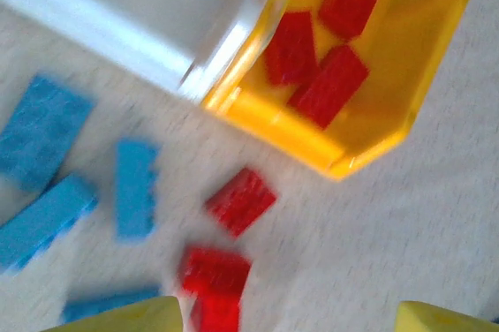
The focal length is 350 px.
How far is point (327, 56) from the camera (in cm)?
26.8
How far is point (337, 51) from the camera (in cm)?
26.2
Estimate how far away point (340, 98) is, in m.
0.266
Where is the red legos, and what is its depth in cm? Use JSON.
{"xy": [215, 271], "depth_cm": 25.0}
